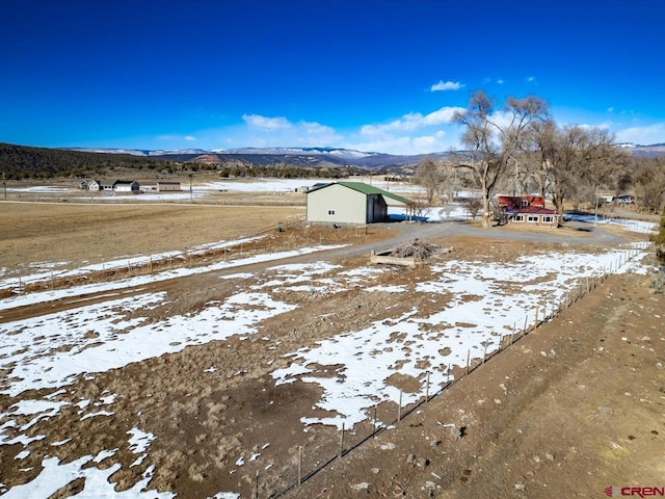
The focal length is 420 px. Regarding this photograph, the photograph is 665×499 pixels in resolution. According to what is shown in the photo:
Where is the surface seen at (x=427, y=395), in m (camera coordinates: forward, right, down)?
(8.90, 2.01, 3.08)

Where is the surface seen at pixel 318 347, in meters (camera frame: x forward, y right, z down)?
(11.97, -0.40, 2.79)

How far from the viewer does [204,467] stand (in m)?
6.99

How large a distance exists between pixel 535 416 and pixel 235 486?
586 cm

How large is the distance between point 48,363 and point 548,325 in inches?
573

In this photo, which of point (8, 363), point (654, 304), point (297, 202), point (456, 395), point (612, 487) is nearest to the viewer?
point (612, 487)

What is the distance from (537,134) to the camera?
4459cm

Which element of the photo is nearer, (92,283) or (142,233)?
(92,283)

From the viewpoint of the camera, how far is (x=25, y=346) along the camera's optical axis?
1248 cm

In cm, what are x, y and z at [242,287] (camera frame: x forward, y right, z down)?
(1862, -397, 168)

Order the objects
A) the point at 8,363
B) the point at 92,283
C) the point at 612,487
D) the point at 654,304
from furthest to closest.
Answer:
1. the point at 92,283
2. the point at 654,304
3. the point at 8,363
4. the point at 612,487

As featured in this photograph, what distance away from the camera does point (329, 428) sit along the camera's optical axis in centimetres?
809

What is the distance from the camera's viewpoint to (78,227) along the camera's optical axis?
4138 cm

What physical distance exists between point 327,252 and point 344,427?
19972mm

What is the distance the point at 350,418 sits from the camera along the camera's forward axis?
27.5 ft

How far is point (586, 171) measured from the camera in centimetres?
4625

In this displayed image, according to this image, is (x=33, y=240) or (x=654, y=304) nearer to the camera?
(x=654, y=304)

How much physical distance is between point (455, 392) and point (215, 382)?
555 centimetres

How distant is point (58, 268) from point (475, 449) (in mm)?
24001

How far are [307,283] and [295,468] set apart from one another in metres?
12.5

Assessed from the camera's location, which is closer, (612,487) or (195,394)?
(612,487)

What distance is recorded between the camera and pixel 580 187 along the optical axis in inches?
1786

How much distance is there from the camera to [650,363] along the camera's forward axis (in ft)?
35.1
